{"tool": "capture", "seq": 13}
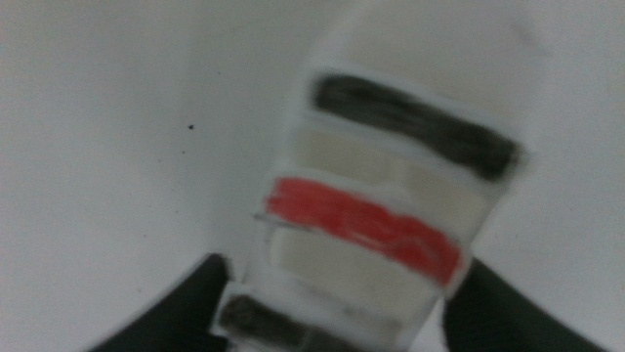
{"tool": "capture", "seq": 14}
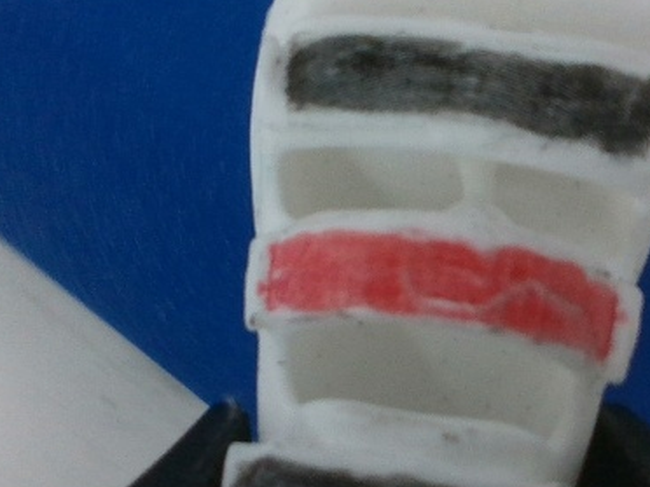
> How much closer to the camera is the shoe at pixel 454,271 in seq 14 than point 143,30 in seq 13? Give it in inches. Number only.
1.8
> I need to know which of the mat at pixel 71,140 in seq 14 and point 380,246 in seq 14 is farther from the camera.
mat at pixel 71,140 in seq 14
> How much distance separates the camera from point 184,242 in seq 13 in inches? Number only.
5.6
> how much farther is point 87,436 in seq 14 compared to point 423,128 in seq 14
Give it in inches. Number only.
3.1
